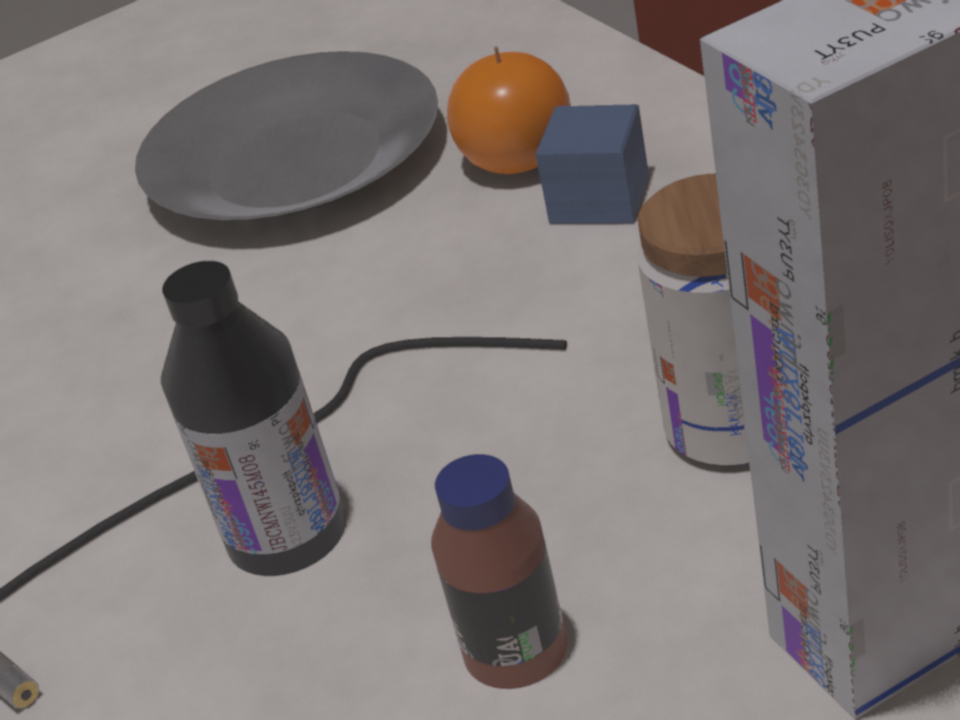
spatial distance the battery seen at [16, 684] to the spot at pixel [586, 559] = 26 centimetres
deeper object, the spot at pixel [793, 194] vs the spot at pixel [586, 559] = the spot at pixel [586, 559]
distance from the spot at pixel [208, 398] to the block seen at [593, 164] = 30 centimetres
the battery seen at [16, 684] camera distance = 74 centimetres
measured distance the bottle seen at [496, 575] to the spot at pixel [330, 411] = 23 centimetres
